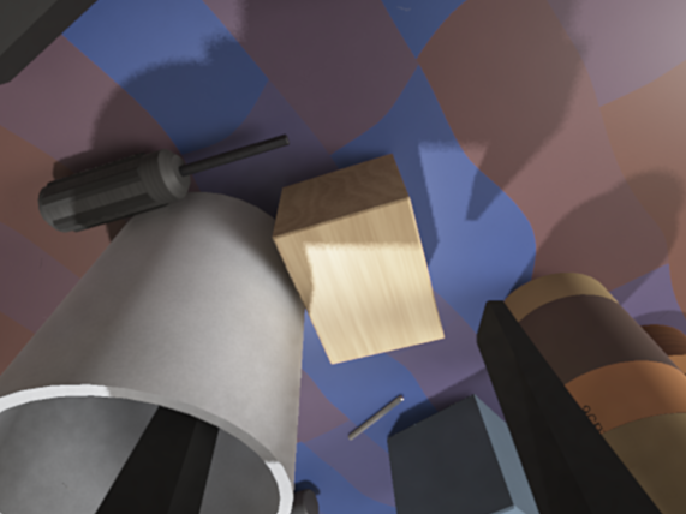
From the viewpoint of this photo, the block near (358,260) is 13 cm away.
Relative to the mug near (154,339), the screwdriver near (130,186) is further back by 4 cm.
From where the picture was taken, the point at (423,443) is about 22 cm away.
The vector from the point at (167,364) to the bottle near (626,392) has a length of 13 cm.
The distance between the camera and the bottle near (626,392) comes out to 13 cm.
